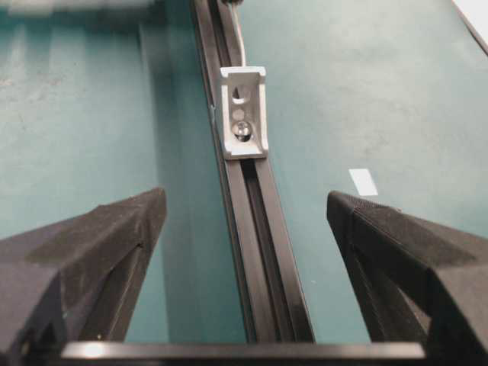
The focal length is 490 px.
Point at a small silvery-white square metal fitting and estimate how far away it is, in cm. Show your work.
Pixel: (241, 114)
Edges: (240, 67), (243, 158)
Size in pixels = sqrt((243 - 240)^2 + (158 - 67)^2) = 91 px
True size: about 3.7 cm
Distance = focal length * true size / size in pixels = 490 * 3.7 / 91 = 19.9 cm
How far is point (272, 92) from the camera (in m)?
0.291
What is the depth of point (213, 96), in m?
0.228
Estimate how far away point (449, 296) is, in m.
0.090
